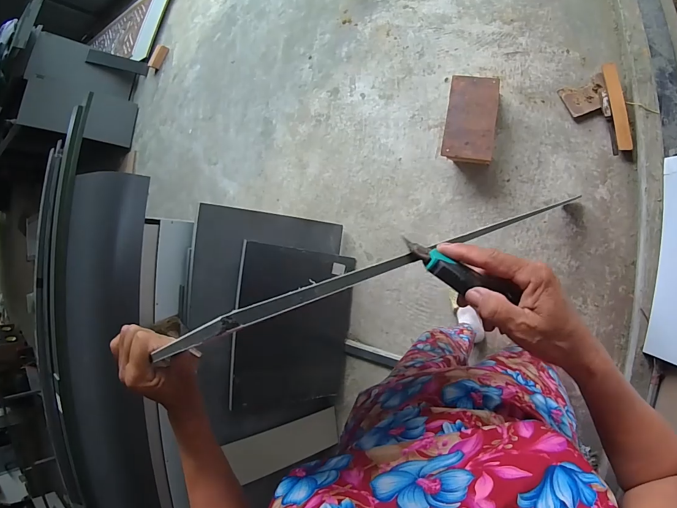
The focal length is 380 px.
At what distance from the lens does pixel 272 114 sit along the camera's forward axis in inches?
62.02

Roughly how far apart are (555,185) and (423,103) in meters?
0.549

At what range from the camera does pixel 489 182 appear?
3.834 ft

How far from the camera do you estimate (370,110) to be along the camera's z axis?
4.457 feet

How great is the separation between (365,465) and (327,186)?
126.8 centimetres

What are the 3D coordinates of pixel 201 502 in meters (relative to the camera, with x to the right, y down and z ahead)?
(-0.157, 0.259, 0.322)

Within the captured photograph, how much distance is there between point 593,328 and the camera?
0.989 m

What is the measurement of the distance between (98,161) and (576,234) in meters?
2.591

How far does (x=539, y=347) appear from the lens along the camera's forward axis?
248 millimetres

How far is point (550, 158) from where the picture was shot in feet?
3.503

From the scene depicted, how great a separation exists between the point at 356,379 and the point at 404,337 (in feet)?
0.789

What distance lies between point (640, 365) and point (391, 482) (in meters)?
1.005

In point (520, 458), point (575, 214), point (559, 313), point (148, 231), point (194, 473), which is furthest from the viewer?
point (575, 214)

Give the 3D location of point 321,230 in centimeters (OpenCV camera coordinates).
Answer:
(-6.0, -8.4, 135.1)

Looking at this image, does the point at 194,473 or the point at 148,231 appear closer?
the point at 194,473

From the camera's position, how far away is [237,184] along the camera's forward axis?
1633 millimetres

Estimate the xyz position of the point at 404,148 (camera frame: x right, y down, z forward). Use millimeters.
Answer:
(229, -377, 1302)

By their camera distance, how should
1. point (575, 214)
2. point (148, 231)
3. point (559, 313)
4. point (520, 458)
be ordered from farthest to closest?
point (575, 214) → point (148, 231) → point (559, 313) → point (520, 458)

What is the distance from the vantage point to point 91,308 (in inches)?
29.64

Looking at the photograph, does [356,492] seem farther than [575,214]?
No

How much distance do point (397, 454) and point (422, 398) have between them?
125mm

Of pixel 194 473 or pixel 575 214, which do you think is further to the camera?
pixel 575 214

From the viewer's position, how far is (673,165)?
0.729m
